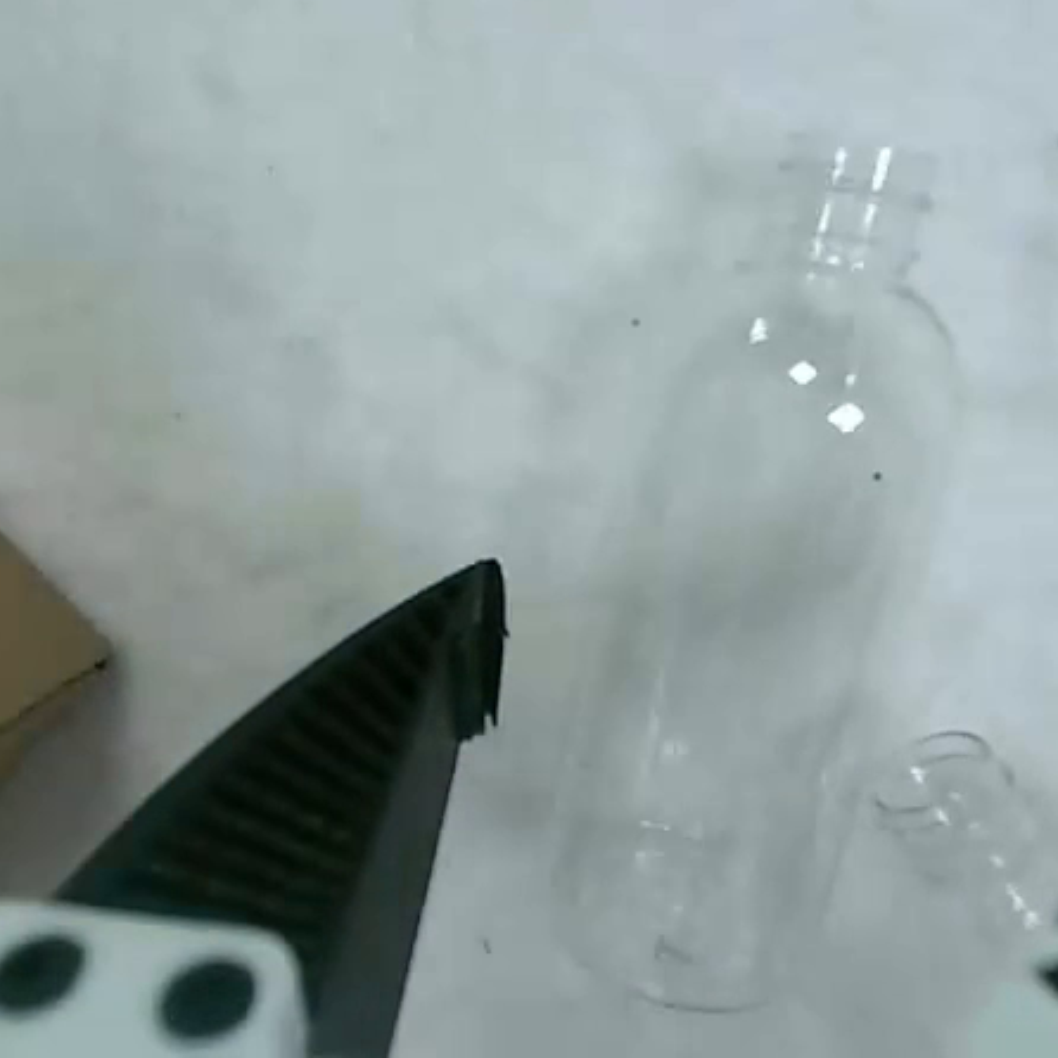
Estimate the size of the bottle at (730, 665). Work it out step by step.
True size ≈ 14.4 cm
Endpoints: (643, 995), (867, 147)
Size in the image = √((867 − 643)² + (995 − 147)²) = 877 px
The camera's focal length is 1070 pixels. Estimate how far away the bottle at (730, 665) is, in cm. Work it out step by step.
Depth = focal length × true size / size in the image = 1070 × 14.4 / 877 = 17.6 cm
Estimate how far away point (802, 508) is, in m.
0.167
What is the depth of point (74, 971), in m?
0.073
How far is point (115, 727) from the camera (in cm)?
19.3
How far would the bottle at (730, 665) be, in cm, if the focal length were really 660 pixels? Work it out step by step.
Depth = focal length × true size / size in the image = 660 × 14.4 / 877 = 10.8 cm
